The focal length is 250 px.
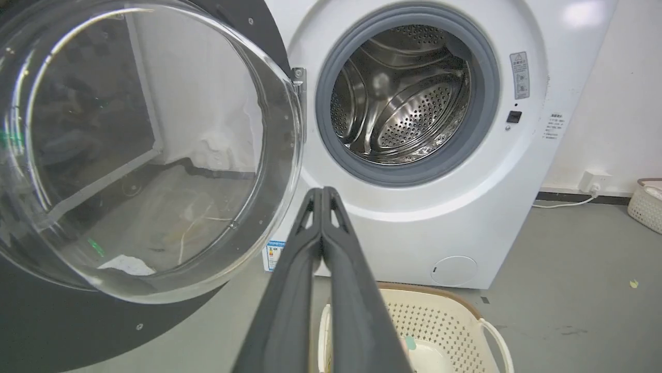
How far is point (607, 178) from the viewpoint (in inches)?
38.92

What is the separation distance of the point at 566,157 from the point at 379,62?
90.3 cm

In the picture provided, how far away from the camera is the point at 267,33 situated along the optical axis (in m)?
0.34

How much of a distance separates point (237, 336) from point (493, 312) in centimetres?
63.0

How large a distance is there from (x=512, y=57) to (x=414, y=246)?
424 mm

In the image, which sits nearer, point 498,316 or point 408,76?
point 498,316

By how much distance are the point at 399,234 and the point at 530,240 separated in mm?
621

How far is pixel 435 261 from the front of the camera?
61.6 centimetres

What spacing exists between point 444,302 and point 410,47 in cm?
65.8

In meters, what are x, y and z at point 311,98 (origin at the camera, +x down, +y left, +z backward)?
(-0.153, 0.031, -0.476)

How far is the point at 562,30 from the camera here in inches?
14.60

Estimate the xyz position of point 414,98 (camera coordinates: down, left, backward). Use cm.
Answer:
(-25.8, -27.5, -79.9)

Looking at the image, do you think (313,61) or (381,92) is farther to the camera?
(381,92)

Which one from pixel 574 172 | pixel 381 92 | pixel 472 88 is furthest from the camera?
pixel 574 172

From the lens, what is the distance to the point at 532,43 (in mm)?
396

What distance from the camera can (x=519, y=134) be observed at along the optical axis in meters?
0.47

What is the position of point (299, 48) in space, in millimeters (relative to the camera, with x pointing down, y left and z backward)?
(-230, 51, -439)

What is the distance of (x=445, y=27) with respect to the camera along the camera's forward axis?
39.7 cm

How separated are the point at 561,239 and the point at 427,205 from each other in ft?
2.33

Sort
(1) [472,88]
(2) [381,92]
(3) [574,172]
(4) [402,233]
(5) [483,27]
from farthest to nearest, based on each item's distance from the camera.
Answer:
(3) [574,172]
(2) [381,92]
(4) [402,233]
(1) [472,88]
(5) [483,27]

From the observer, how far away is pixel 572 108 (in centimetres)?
42.2

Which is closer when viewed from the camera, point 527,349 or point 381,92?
point 527,349

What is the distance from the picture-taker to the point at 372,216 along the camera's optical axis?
572 mm
